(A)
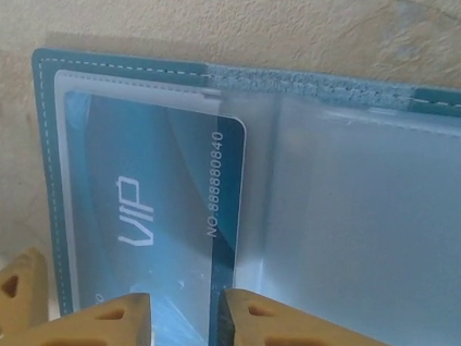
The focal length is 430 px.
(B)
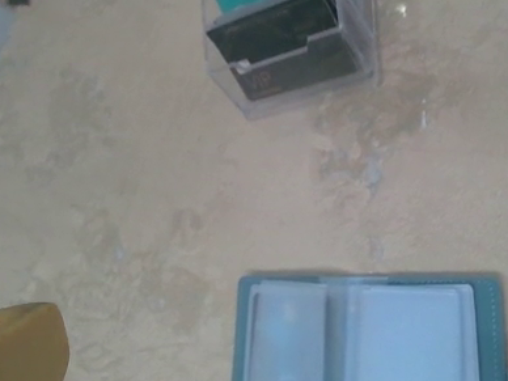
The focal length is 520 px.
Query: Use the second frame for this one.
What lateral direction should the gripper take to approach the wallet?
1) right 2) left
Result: 1) right
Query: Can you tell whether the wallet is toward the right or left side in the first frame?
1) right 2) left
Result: 1) right
